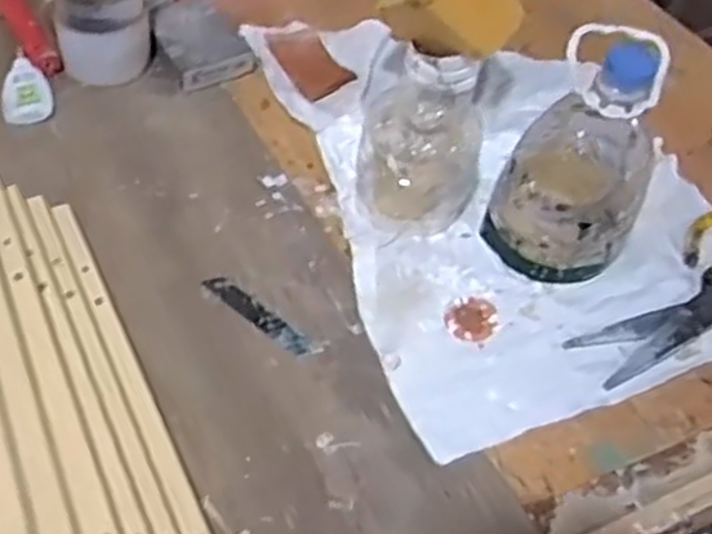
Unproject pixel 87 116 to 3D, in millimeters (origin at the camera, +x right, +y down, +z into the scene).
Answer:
(-232, -128, 710)

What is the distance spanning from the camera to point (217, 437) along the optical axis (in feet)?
1.73

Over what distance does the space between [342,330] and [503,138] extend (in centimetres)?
24.0

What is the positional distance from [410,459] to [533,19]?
51.4 cm

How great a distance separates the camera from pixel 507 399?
22.73 inches

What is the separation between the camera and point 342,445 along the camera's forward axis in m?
0.54

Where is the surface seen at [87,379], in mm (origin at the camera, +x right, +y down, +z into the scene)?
(-165, 69, 496)

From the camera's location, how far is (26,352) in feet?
1.56

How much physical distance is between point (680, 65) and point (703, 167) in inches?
3.76

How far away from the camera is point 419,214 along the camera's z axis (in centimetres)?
66.7

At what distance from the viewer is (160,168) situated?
674mm

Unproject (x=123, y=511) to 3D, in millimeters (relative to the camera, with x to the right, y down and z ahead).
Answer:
(-127, 133, 439)

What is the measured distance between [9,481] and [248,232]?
29.5cm

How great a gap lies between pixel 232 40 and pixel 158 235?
0.24 metres

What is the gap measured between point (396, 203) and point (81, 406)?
0.981 feet

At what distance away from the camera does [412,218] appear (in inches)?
26.23

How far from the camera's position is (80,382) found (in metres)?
0.49

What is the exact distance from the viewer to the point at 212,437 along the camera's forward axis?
52.7cm
